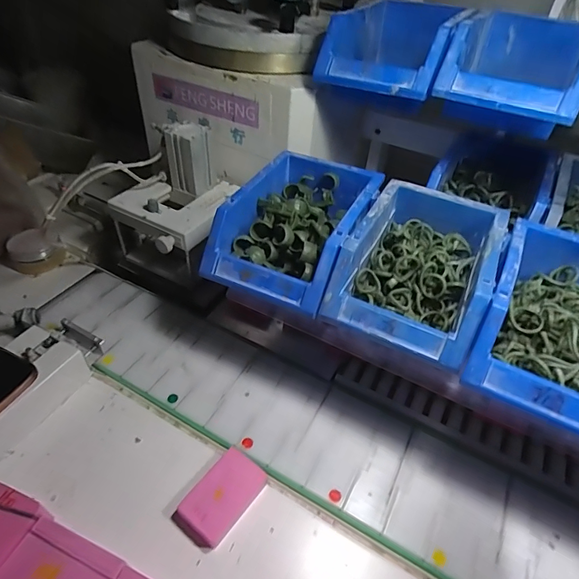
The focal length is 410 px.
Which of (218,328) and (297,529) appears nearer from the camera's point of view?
(297,529)

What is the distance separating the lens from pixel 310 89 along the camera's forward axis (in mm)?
457

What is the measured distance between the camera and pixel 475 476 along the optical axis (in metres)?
0.394

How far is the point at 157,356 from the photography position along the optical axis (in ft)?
1.560

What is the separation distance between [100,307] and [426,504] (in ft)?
1.439

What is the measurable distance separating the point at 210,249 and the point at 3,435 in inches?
10.38

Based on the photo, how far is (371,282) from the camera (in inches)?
15.34

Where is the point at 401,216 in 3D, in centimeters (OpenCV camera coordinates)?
(12.2, -7.9, 44.7)

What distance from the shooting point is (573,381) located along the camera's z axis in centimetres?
31.5

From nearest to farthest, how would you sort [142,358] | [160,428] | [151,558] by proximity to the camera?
[151,558]
[160,428]
[142,358]

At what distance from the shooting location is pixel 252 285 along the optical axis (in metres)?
0.378

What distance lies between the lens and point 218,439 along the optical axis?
42.0cm

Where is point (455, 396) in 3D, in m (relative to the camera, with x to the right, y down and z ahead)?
(0.141, 0.091, 0.348)

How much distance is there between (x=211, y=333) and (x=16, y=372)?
0.208 metres

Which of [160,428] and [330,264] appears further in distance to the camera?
[160,428]

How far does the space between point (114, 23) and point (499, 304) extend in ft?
3.498

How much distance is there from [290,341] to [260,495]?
0.633 ft

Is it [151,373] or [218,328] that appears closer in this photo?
[151,373]

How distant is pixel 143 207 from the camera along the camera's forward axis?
1.656ft

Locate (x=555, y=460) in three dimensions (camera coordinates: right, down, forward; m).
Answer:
(0.272, 0.175, 0.419)

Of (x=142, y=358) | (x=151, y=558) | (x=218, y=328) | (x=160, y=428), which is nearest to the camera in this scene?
(x=151, y=558)

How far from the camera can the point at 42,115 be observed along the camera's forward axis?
0.800m

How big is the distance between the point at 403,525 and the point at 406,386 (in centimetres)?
15.1
